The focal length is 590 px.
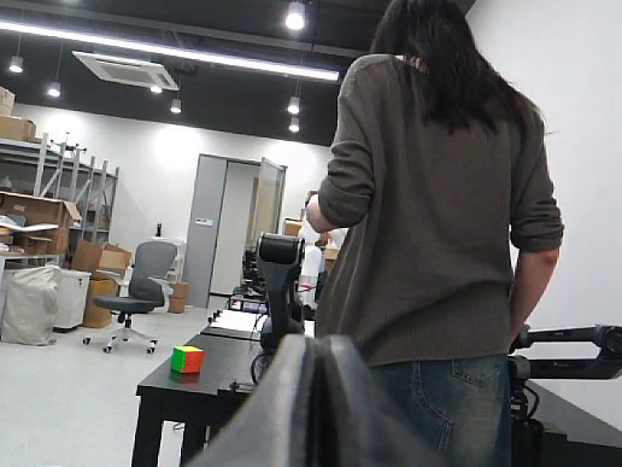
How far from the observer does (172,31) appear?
5628 millimetres

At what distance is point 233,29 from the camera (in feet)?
17.763

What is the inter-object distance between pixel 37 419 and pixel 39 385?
608mm

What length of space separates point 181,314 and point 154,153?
6.262 ft

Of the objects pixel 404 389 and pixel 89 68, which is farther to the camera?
pixel 89 68

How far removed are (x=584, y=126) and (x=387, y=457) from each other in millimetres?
2051

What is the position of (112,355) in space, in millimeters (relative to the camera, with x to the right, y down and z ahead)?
(-1525, 936, 4619)

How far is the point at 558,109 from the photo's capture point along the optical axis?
2.102m

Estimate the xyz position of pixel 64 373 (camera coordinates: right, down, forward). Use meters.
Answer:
(-1.633, 0.926, 3.989)

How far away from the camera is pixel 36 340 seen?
15.538 ft

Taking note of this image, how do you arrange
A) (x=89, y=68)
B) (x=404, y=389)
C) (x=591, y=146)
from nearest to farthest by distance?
(x=404, y=389)
(x=591, y=146)
(x=89, y=68)

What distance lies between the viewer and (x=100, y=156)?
680.4cm

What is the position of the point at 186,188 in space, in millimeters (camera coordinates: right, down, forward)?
(-1443, -517, 6871)

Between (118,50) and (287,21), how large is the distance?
2.011 m

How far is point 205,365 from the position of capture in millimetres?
1604

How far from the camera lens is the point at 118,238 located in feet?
22.238

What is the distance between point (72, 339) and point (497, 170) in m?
4.604

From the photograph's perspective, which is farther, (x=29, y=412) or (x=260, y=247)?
(x=29, y=412)

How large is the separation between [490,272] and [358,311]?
0.855ft

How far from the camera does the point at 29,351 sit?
4.464 meters

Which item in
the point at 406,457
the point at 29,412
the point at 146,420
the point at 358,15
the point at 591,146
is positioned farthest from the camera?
the point at 358,15

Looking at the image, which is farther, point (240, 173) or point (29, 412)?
point (240, 173)

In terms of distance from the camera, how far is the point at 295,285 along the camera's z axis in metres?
1.337
